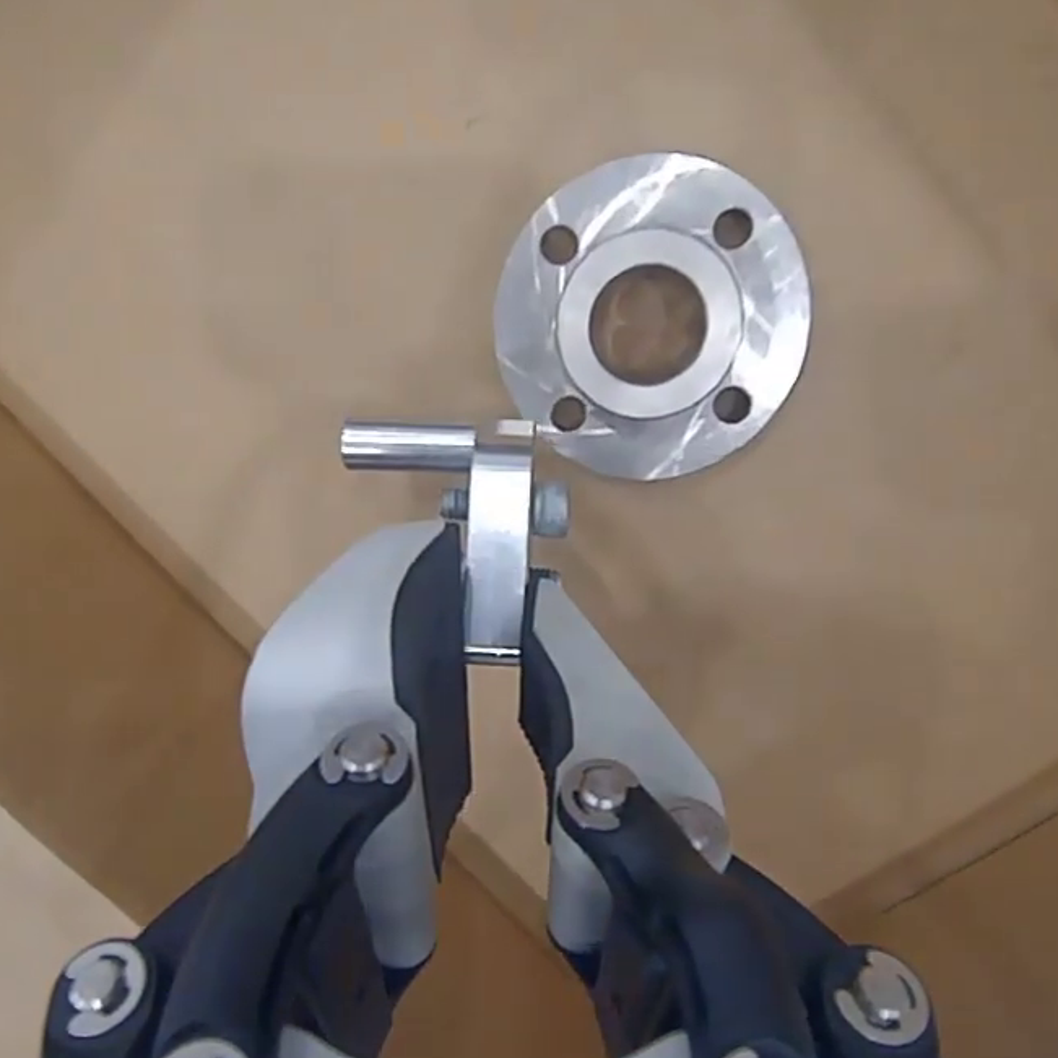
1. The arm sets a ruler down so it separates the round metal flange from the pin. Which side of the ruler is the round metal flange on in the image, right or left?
right
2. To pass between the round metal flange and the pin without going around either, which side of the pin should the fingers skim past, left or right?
right
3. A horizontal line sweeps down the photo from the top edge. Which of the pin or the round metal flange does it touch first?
the round metal flange
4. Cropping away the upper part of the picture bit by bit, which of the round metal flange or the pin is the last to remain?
the pin
